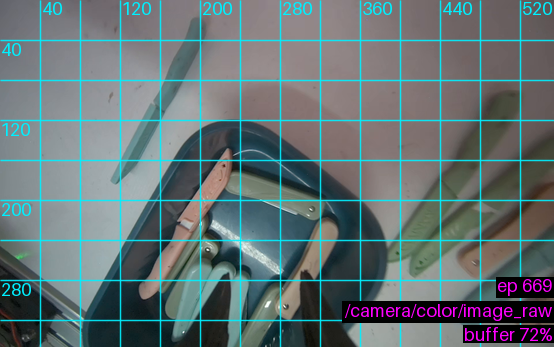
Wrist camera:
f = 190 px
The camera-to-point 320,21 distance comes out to 18.6 centimeters.
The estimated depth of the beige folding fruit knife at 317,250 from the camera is 18.5 centimeters.
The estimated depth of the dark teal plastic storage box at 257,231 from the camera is 20.6 centimeters.
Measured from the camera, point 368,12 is 18.1 centimeters away.
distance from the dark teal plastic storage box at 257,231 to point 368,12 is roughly 22.4 centimeters
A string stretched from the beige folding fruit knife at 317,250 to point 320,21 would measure 20.3 centimeters.
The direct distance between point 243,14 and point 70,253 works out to 33.0 centimeters.
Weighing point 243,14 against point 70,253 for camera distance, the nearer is point 243,14.
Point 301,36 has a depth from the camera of 18.9 centimeters.
